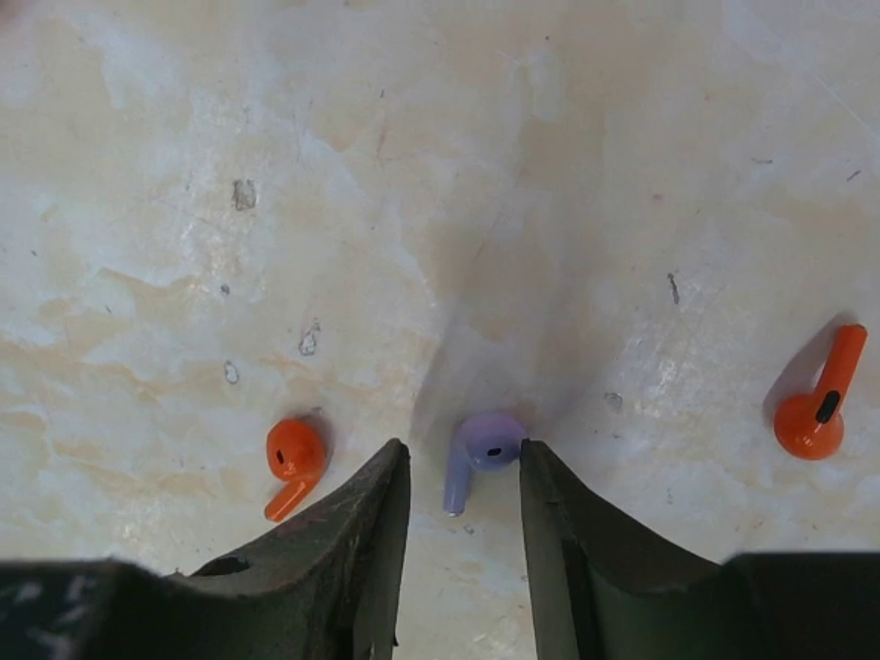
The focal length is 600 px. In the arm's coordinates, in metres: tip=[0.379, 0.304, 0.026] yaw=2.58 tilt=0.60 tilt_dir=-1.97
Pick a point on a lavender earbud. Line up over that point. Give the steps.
Lavender earbud: pixel (485, 445)
Spot straight below the gripper: (469, 444)
Gap right in the image ≈ 0.004 m
Gap up in the image ≈ 0.000 m
Image right, in the arm's axes = (cos(yaw), sin(yaw)) = (cos(2.58), sin(2.58)) = (-0.846, 0.533)
Image up, in the arm's axes = (-sin(yaw), cos(yaw)) = (-0.533, -0.846)
Move = gap right × image right + gap up × image up = 0.004 × (-0.846, 0.533) + 0.000 × (-0.533, -0.846) = (-0.003, 0.002) m
Target = tip + move = (0.379, 0.304) + (-0.003, 0.002) = (0.376, 0.306) m
Length of the move = √((-0.003)² + 0.002²) = 0.004 m
Already lined up (within 0.02 m)? 0.004 < 0.02, so yes
